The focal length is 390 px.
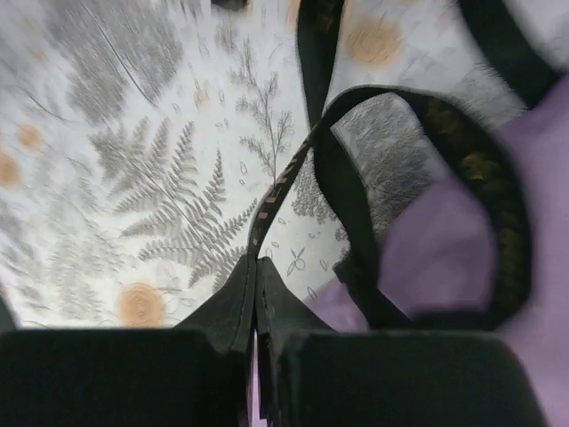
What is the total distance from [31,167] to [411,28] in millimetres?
299

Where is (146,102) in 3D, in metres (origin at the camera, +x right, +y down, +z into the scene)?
(-0.101, -0.081, 0.274)

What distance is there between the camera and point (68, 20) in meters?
0.293

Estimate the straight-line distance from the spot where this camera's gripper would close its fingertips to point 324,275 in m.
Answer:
0.100

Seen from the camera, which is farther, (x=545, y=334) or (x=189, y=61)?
(x=189, y=61)

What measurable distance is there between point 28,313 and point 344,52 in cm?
31.4

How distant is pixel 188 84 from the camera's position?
0.265 meters

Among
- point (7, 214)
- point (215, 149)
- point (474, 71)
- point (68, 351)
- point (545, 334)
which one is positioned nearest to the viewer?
point (68, 351)

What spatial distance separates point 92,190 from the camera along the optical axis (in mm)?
285

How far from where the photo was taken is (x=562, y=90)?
17.9 cm

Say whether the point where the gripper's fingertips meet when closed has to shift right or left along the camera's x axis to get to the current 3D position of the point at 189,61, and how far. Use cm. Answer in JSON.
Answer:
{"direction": "left", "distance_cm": 5.5}

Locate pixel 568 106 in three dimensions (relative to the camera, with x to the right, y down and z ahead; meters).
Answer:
(0.115, -0.043, 0.163)

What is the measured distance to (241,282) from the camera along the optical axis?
0.367 feet

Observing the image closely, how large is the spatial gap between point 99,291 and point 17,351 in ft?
0.927

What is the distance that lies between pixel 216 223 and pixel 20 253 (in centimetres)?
18.2

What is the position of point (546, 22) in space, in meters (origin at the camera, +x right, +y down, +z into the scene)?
(0.138, -0.101, 0.212)

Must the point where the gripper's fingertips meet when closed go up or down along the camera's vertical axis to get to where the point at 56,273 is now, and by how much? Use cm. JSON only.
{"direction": "down", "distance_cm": 2.8}

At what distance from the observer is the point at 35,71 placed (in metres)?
0.301

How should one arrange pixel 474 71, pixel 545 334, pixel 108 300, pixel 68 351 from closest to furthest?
1. pixel 68 351
2. pixel 545 334
3. pixel 474 71
4. pixel 108 300

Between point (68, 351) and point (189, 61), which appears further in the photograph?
point (189, 61)

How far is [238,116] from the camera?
0.838 ft

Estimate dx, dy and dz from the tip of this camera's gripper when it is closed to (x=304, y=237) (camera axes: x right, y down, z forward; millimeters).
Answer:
(23, -5, 95)

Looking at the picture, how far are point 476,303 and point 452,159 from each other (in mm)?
66

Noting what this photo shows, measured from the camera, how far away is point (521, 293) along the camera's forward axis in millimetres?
165

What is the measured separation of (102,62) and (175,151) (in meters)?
0.096

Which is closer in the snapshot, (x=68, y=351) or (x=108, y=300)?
(x=68, y=351)

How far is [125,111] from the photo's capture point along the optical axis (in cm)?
27.8
